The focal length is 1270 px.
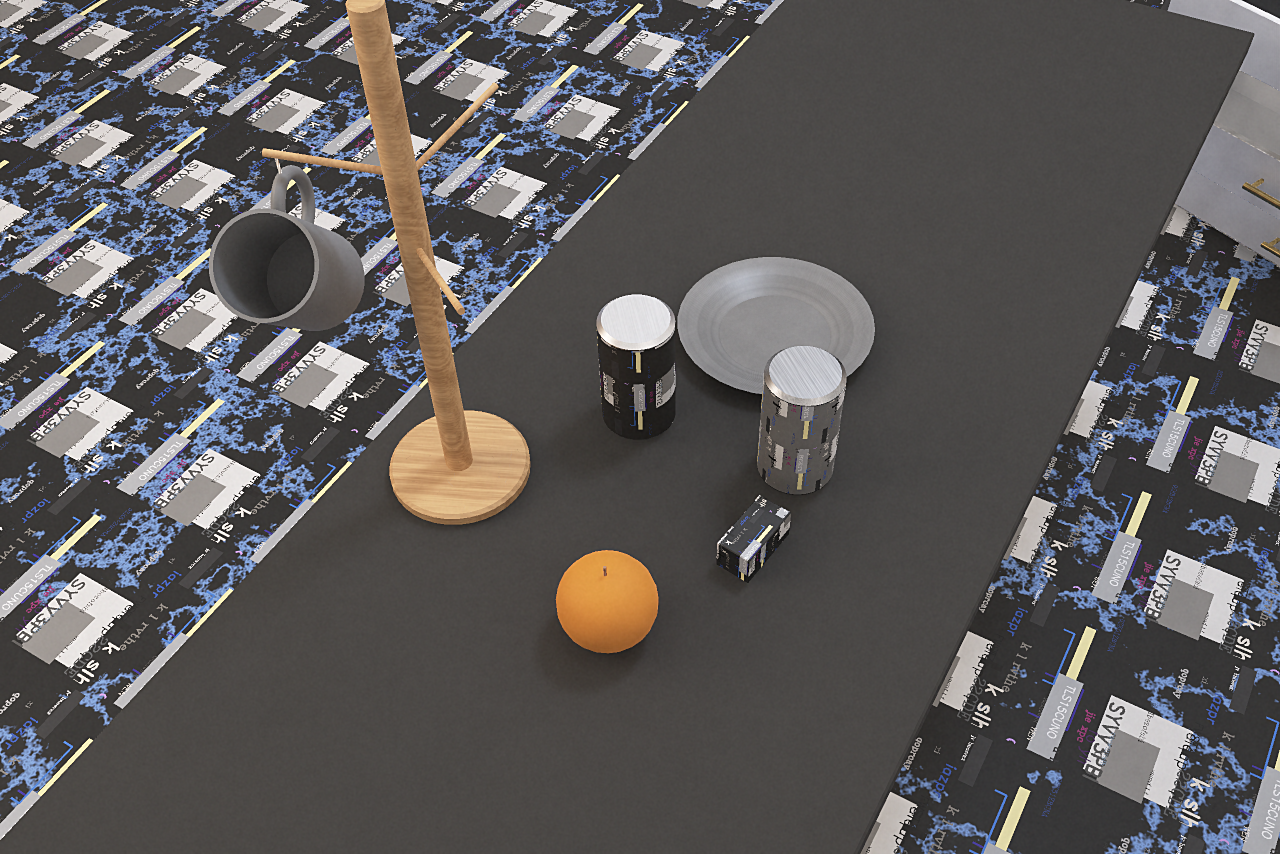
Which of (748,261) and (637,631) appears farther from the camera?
(748,261)

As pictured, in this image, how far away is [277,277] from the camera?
0.96m

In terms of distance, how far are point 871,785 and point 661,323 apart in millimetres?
400

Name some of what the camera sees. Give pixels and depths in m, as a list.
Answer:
- plate [771, 318]: 1.224 m
- mug [282, 264]: 0.958 m

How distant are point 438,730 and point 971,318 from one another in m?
0.64

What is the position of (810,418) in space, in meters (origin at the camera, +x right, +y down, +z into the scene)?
(0.135, -0.007, 1.009)

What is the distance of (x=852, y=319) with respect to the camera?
1208 mm

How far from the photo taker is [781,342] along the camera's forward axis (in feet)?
3.95

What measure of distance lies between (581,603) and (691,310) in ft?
1.23

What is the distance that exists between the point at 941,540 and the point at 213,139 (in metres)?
1.97

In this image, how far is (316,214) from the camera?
2.39 metres

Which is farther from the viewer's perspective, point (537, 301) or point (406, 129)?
point (537, 301)

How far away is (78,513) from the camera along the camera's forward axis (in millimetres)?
1936

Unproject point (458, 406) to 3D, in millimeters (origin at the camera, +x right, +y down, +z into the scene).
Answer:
(-148, -17, 1042)

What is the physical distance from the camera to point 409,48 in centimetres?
274.3

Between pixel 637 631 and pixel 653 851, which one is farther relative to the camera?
pixel 637 631

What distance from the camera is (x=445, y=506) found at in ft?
3.52

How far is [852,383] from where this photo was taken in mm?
1172
